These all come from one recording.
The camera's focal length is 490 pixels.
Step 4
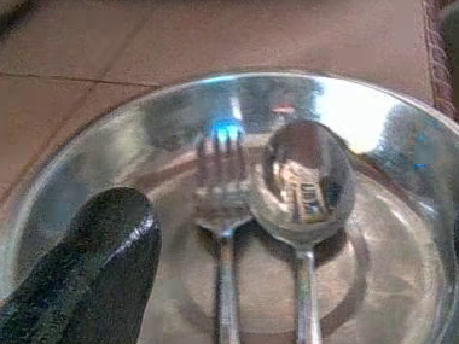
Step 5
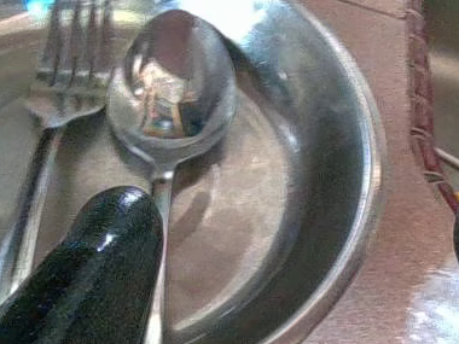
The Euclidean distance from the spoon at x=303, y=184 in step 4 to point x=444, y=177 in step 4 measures 2.2 in.
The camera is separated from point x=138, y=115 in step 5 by 6.3 in.
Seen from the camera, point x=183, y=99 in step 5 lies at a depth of 6.3 in.
